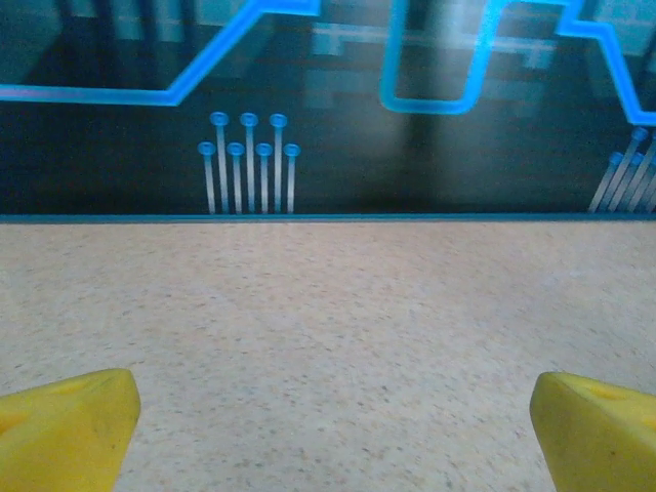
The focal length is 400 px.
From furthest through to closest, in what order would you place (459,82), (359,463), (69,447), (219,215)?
1. (219,215)
2. (459,82)
3. (359,463)
4. (69,447)

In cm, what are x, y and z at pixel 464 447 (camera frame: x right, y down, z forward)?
(10.3, 15.2, 29.7)

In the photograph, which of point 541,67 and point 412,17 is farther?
point 541,67

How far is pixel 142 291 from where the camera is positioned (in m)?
0.410

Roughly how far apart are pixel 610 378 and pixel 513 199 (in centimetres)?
32.9

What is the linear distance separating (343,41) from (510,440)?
1.447 feet

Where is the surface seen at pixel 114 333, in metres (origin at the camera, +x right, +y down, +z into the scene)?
(-0.195, 0.080, 0.361)

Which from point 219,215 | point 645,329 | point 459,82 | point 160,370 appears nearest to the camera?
point 160,370

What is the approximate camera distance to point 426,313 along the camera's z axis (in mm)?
416

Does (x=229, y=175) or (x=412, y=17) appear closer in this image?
(x=412, y=17)

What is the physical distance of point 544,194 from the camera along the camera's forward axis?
2.063 ft

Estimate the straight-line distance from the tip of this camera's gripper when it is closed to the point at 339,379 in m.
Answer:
0.260

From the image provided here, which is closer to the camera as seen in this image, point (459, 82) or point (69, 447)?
point (69, 447)

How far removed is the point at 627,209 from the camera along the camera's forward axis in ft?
2.201

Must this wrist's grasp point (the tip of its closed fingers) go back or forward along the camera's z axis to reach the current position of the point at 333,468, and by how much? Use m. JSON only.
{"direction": "forward", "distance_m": 0.184}

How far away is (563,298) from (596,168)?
285mm

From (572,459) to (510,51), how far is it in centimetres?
54.2

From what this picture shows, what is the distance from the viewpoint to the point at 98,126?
485 mm

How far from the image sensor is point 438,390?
0.339 meters

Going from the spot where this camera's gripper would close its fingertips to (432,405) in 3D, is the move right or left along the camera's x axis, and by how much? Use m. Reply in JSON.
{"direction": "right", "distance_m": 0.084}

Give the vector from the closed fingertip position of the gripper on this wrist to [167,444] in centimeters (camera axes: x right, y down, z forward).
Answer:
(-11.6, 10.8, 18.9)

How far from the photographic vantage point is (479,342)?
1.270 ft

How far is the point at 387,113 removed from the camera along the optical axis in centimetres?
52.4

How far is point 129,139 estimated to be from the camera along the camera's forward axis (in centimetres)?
49.9

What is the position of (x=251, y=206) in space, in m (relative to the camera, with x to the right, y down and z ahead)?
(-0.109, -0.056, 0.572)

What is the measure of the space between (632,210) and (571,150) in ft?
0.641

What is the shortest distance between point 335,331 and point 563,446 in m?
0.309
